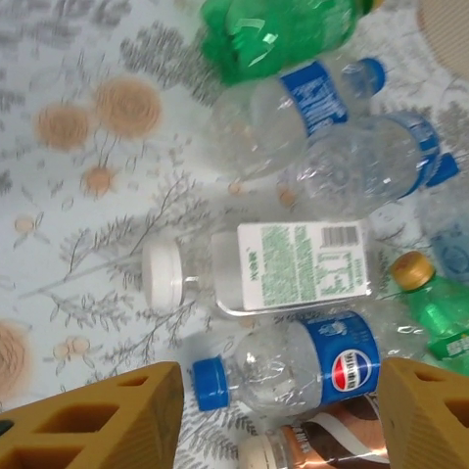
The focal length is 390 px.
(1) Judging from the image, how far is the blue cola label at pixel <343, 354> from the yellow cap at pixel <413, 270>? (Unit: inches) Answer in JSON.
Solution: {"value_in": 3.8}
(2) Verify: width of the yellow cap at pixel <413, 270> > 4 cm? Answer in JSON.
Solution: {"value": false}
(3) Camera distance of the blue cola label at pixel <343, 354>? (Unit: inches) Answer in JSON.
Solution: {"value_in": 9.2}
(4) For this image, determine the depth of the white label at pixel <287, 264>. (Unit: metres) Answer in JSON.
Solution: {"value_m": 0.246}
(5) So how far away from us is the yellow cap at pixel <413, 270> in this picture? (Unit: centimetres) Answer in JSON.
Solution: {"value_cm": 29.0}
